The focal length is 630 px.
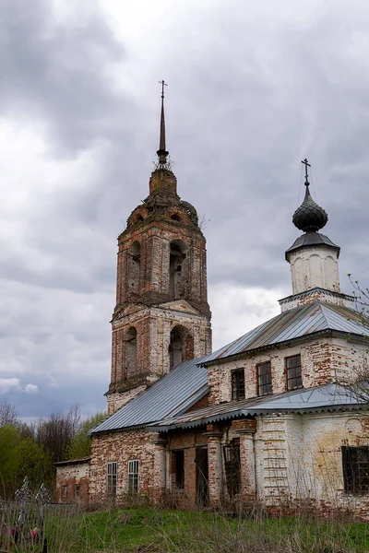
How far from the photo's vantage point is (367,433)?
1407cm

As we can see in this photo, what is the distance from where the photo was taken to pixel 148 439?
813 inches

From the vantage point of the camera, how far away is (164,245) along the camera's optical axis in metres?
29.7

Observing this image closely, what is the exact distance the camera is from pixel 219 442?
53.8 ft

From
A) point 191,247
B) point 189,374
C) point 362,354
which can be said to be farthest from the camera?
point 191,247

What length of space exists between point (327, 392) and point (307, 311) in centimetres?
374

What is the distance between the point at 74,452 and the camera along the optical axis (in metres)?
41.9

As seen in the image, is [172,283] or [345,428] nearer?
[345,428]

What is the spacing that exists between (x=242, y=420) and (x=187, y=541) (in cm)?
807

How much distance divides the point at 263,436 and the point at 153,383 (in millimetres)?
12485

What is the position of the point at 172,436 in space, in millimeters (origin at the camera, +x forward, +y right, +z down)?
(19359, -357, 4951)

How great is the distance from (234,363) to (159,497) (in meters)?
4.65

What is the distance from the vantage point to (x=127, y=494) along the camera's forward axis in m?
19.2

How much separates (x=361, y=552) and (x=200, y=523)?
170 centimetres

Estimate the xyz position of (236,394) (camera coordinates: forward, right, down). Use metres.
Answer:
(18.94, 1.58, 3.59)

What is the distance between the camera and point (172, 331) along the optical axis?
29.3m

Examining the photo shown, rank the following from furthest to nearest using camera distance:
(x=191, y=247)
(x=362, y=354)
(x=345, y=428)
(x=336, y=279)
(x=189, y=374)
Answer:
(x=191, y=247)
(x=189, y=374)
(x=336, y=279)
(x=362, y=354)
(x=345, y=428)

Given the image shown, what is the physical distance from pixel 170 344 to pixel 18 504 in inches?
821

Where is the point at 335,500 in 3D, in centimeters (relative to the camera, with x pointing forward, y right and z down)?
(680, 164, 244)

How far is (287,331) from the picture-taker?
17.9m

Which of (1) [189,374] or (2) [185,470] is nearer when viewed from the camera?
(2) [185,470]

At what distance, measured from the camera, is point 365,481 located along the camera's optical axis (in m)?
13.8

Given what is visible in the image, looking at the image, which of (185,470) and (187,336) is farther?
(187,336)
